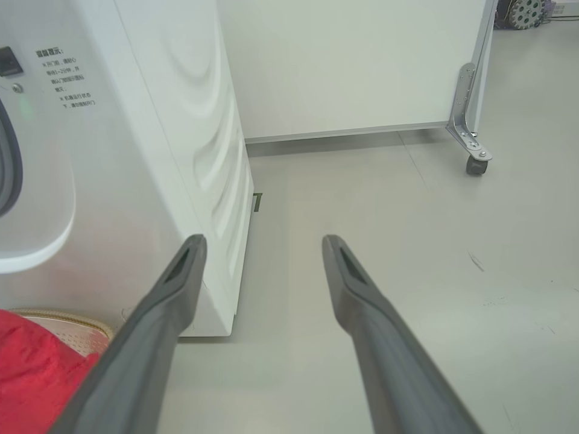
the spot at pixel (x=225, y=205) z-depth (cm)	50.4
depth gap the spot at pixel (x=309, y=50) vs the spot at pixel (x=415, y=352) (cm)	68.1
the spot at pixel (x=482, y=152) distance to camera (cm)	77.5
the spot at pixel (x=166, y=79) or the spot at pixel (x=476, y=78) farther away	spot at pixel (x=476, y=78)
depth of the spot at pixel (x=257, y=411) (cm)	39.8
direct distance the spot at pixel (x=482, y=152)–the spot at pixel (x=476, y=78) (cm)	19.4
Euclidean the spot at pixel (x=257, y=411)–the spot at pixel (x=225, y=205) (cm)	32.6
